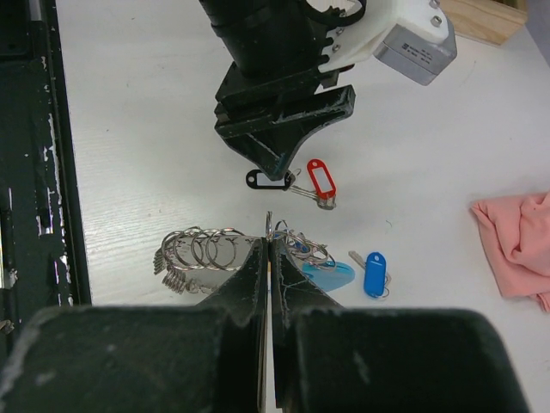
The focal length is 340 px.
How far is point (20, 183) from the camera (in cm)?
29.9
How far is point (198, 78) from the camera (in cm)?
37.8
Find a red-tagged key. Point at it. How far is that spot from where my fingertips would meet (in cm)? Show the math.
Where the fingertips would meet: at (270, 245), depth: about 14.9 cm
Red-tagged key: at (325, 188), depth: about 36.6 cm
Ahead = object depth - fingertip depth = 36.6 - 14.9 = 21.7 cm
Right of the fingertips: about 5.7 cm
Down from the fingertips: about -3.7 cm
Total distance = sqrt(ahead^2 + right^2 + down^2) = sqrt(21.7^2 + 5.7^2 + (-3.7)^2) = 22.7 cm
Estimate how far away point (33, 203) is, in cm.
29.6
